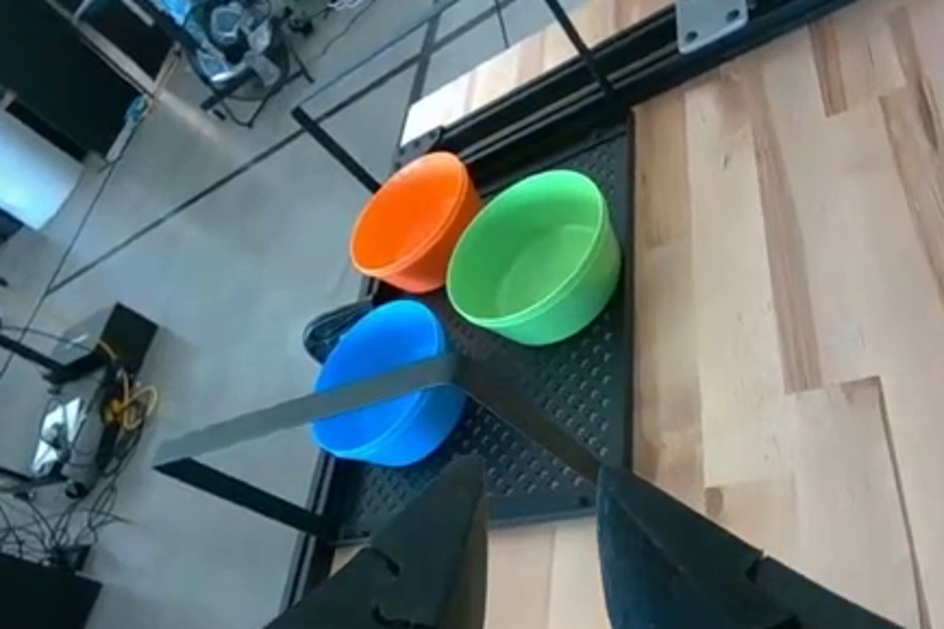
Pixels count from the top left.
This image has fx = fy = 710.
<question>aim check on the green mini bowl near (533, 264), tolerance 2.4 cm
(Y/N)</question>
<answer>N</answer>
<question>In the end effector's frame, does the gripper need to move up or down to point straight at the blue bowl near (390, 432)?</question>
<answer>down</answer>
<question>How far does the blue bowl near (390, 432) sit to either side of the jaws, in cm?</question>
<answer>left by 6.9</answer>
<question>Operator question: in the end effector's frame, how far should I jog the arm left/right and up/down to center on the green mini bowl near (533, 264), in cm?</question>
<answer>right by 2.7, down by 4.5</answer>
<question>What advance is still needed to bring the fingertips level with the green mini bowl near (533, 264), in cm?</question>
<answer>40.8</answer>
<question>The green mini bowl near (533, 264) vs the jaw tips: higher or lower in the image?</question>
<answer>higher</answer>
